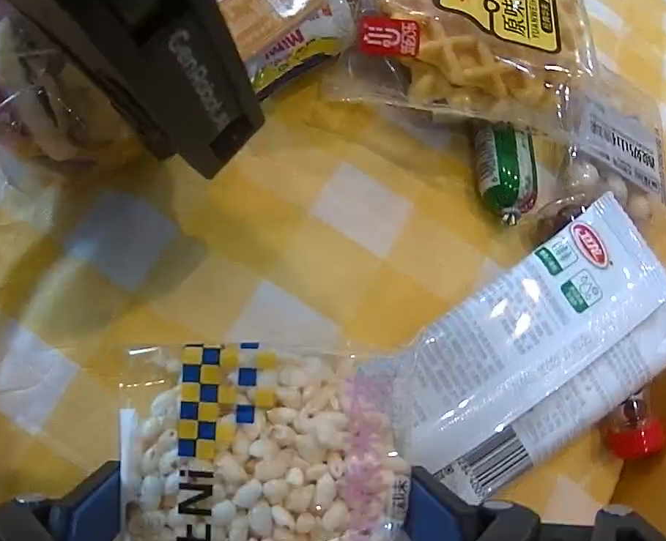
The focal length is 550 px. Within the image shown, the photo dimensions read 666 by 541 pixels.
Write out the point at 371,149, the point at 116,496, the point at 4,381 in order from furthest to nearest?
the point at 371,149 → the point at 4,381 → the point at 116,496

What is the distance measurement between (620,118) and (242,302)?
183 millimetres

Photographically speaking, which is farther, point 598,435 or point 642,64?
point 642,64

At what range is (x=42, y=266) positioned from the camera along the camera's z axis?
0.15 meters

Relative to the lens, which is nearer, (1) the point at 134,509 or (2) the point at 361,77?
(1) the point at 134,509

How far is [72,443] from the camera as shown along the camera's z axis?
136 mm

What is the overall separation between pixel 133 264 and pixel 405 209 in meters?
0.09

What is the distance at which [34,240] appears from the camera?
0.498 ft

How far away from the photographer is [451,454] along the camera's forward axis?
15.4 cm

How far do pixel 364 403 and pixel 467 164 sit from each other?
0.11 meters

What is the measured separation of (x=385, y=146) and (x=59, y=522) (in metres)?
0.16

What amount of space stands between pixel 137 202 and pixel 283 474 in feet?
0.32

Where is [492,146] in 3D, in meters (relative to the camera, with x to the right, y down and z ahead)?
(0.060, -0.047, 0.196)

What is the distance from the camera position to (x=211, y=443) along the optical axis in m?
0.12

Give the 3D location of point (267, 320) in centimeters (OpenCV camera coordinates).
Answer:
(-1.9, 1.5, 16.0)

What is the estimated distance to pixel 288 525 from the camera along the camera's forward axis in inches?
4.30

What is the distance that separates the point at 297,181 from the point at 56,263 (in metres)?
0.08

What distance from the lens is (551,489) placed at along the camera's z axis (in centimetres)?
16.9

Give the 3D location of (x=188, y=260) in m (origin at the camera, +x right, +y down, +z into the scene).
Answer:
(-0.043, -0.004, 0.161)

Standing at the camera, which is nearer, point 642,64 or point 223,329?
point 223,329

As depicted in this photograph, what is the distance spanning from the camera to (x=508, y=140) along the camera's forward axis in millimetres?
198

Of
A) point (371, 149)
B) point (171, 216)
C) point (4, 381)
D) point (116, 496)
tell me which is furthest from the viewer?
point (371, 149)

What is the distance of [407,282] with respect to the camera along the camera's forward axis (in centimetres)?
17.5
